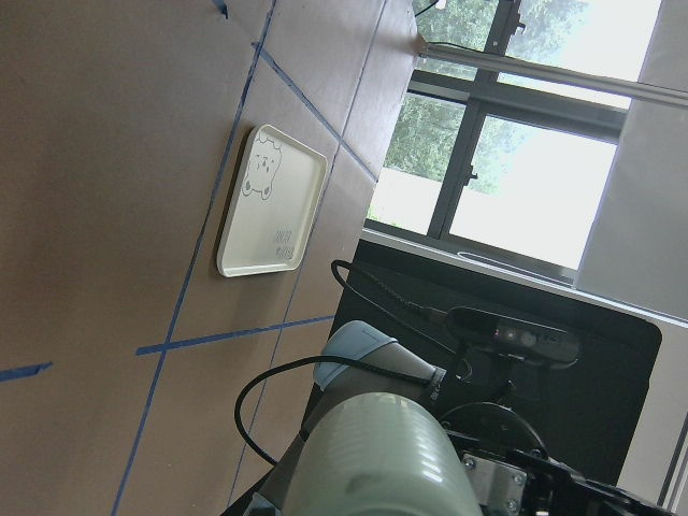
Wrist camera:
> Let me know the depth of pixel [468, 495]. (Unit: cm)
15
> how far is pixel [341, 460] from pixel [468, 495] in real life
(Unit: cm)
4
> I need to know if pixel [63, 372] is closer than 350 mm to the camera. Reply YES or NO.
NO
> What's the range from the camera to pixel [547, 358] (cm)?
35
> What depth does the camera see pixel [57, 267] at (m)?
0.43
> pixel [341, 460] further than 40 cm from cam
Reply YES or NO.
NO
